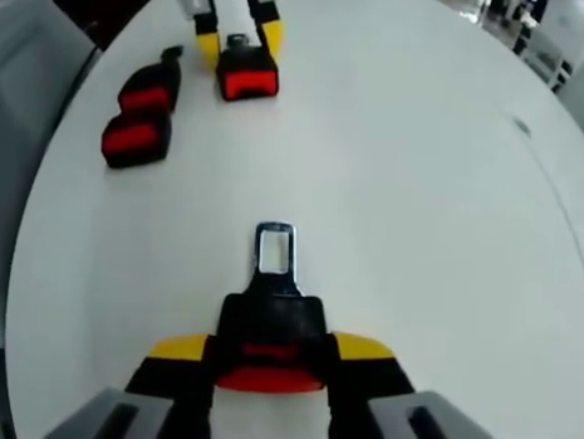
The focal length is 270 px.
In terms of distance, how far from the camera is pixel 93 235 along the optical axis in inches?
5.78

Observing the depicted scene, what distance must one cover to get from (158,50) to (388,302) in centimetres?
38.7

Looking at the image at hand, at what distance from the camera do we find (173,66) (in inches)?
8.11

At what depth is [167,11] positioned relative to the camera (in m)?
0.38

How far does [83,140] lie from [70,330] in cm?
17.8

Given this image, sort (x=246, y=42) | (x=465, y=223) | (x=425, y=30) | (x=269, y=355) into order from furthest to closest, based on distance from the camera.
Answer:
(x=425, y=30)
(x=246, y=42)
(x=465, y=223)
(x=269, y=355)

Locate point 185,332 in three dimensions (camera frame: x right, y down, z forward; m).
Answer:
(-0.057, 0.062, 0.127)

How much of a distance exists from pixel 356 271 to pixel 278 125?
130 mm

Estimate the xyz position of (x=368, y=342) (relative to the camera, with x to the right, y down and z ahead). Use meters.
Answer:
(0.031, 0.048, 0.094)

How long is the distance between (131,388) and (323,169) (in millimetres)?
174

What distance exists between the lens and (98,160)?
0.585 ft

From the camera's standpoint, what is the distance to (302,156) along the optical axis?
194mm

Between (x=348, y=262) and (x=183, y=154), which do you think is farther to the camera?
(x=183, y=154)

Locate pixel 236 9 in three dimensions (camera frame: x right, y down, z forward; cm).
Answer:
(-8.7, -38.7, 36.9)

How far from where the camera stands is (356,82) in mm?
255

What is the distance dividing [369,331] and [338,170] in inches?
4.42

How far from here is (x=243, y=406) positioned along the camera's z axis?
4.39 inches

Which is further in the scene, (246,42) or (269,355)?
(246,42)

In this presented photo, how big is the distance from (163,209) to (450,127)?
0.28 metres

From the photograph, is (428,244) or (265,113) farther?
(265,113)

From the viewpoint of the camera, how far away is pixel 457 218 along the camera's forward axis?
0.18 metres

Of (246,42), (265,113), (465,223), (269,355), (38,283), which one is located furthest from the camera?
(246,42)

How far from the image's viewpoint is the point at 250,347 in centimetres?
10.0
